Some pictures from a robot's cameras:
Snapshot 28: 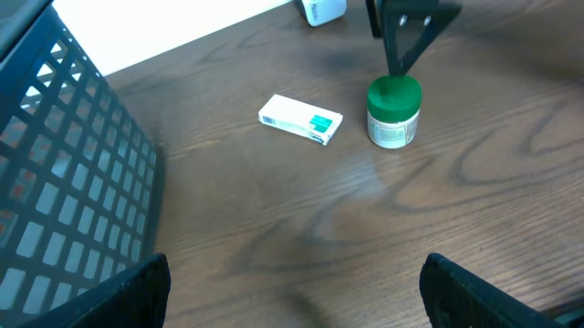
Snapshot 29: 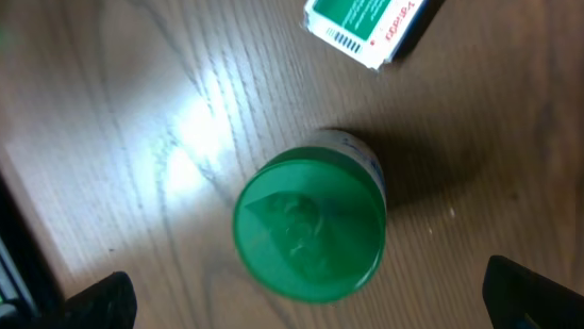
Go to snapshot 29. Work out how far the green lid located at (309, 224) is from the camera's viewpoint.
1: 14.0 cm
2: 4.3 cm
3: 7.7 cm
1: 14.0 cm
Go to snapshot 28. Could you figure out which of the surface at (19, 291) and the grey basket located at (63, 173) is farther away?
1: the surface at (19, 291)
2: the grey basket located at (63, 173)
2: the grey basket located at (63, 173)
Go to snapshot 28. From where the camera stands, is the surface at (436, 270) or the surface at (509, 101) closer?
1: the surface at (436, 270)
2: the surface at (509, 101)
1: the surface at (436, 270)
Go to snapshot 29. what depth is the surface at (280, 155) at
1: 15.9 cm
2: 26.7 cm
1: 15.9 cm
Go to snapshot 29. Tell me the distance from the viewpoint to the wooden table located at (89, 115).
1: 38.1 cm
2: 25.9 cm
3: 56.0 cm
2: 25.9 cm
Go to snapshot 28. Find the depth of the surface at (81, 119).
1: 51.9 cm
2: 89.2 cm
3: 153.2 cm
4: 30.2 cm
4: 30.2 cm
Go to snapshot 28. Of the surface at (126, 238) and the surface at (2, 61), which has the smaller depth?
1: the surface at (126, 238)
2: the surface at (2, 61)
2: the surface at (2, 61)
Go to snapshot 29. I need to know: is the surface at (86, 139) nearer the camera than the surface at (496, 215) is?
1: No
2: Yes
1: No
